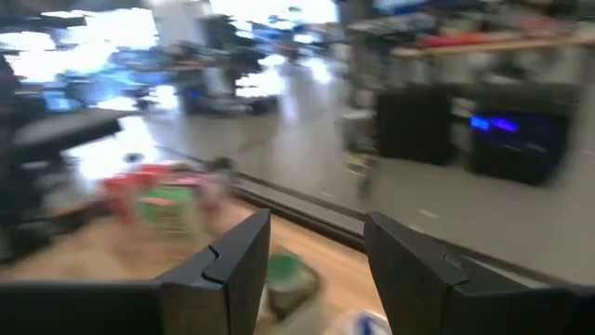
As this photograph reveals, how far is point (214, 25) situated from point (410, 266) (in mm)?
4841

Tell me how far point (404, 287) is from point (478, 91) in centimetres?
248.6

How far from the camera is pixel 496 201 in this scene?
1894mm

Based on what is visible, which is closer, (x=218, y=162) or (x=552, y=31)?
(x=218, y=162)

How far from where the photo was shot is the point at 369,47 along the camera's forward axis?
3354 millimetres

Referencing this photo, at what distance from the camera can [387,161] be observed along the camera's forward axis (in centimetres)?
263.3

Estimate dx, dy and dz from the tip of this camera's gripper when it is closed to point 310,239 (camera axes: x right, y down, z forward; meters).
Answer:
(0.016, 0.099, 0.401)

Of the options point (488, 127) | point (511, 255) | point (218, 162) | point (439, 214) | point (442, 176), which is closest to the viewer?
point (218, 162)

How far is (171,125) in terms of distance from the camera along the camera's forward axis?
15.067 feet

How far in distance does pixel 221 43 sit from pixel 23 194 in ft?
13.95

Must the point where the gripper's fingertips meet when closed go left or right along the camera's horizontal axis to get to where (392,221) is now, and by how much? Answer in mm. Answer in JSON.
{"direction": "right", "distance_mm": 20}

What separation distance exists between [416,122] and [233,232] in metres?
2.51

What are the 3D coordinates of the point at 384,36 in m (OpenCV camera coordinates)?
(0.957, -1.428, 3.218)

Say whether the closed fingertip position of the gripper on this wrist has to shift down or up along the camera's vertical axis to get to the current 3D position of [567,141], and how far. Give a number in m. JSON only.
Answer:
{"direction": "up", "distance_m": 0.189}

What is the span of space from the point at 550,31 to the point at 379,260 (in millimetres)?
2809

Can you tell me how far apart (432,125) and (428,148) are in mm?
188

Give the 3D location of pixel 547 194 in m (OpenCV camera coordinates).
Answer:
(1.585, 0.150, 1.880)

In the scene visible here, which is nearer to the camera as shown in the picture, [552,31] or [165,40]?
[552,31]

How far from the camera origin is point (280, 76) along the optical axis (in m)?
4.61

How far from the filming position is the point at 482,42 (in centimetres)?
242.5

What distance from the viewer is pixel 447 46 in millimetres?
2643

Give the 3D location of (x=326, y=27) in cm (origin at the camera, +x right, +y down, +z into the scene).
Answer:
(42.0, -189.0, 398.7)

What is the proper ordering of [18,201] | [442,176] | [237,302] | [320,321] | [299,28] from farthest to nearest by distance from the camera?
[299,28], [442,176], [18,201], [320,321], [237,302]

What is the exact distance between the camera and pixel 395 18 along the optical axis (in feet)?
10.18

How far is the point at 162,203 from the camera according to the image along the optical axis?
1.476 feet

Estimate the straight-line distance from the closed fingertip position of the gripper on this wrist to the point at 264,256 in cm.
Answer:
2.7

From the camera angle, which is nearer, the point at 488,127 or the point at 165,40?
the point at 488,127
